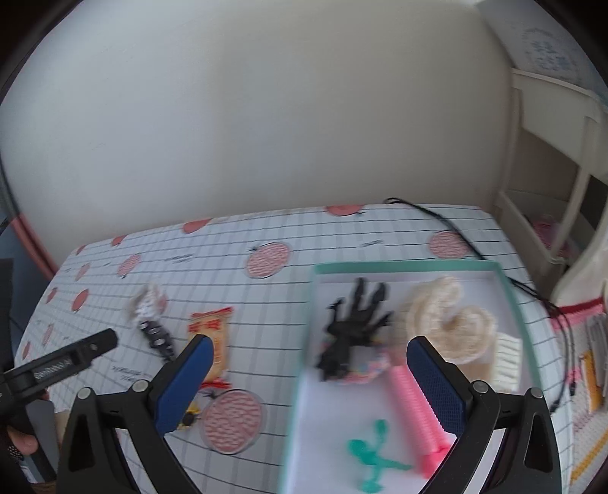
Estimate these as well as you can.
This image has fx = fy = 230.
Does the point at x=135, y=287 sit beyond the 9 in mark from the camera?

yep

Estimate the camera's range to the point at x=190, y=371. (in inches) Just the number.

3.1

Say the depth of the point at x=146, y=244. (in inches) Just the number.

16.6

From the camera, how far is the point at x=205, y=255, in inches? Just the number.

14.0

the depth at the point at x=241, y=264, in inches? Just the number.

12.8

The point at x=136, y=323 or the point at x=205, y=211, which one's closer?

point at x=136, y=323

